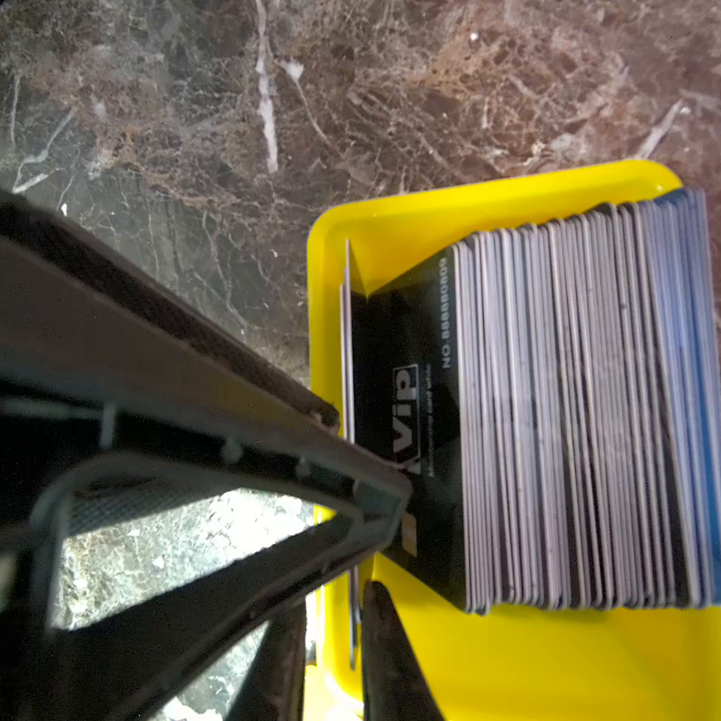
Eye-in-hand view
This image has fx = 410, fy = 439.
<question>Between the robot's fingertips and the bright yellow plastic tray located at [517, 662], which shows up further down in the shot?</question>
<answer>The bright yellow plastic tray located at [517, 662]</answer>
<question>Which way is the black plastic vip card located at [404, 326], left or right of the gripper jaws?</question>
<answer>Right</answer>
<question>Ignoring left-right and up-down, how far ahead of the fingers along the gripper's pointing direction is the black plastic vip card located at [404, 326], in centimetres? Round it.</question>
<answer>6 centimetres</answer>
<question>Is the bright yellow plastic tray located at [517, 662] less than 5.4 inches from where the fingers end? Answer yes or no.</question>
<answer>Yes</answer>
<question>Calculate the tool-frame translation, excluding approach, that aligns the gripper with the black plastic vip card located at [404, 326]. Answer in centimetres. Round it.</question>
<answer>Right: 2 centimetres, then up: 4 centimetres</answer>
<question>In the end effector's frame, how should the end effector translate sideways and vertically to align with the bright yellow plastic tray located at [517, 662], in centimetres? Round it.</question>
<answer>Right: 5 centimetres, then down: 3 centimetres</answer>
